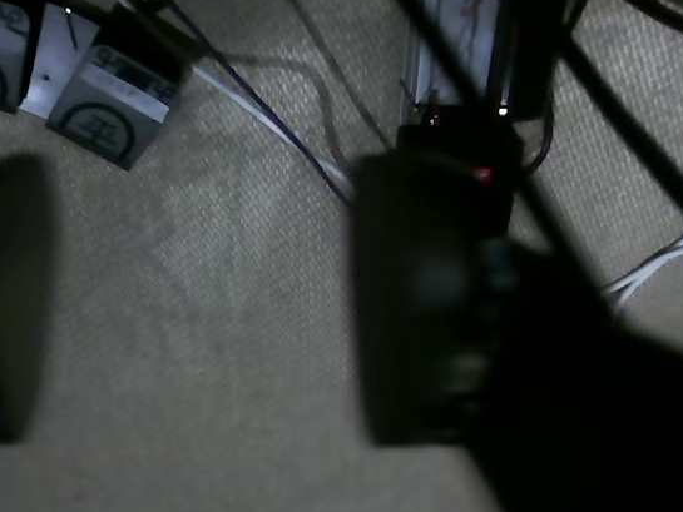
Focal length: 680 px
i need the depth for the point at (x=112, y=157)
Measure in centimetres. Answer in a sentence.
The point at (x=112, y=157) lies at roughly 60.9 cm from the camera.
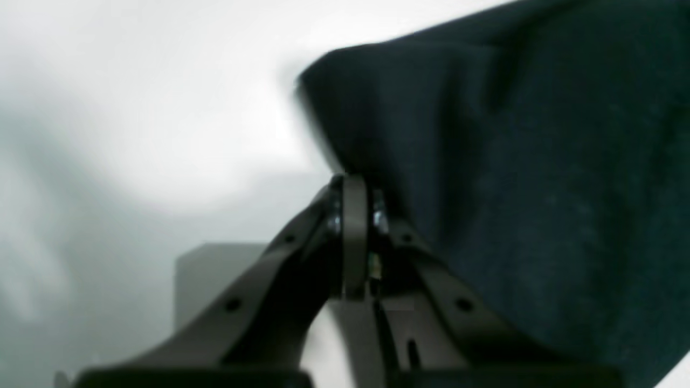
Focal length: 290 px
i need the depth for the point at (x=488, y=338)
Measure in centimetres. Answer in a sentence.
The point at (x=488, y=338) lies at roughly 5.4 cm from the camera.
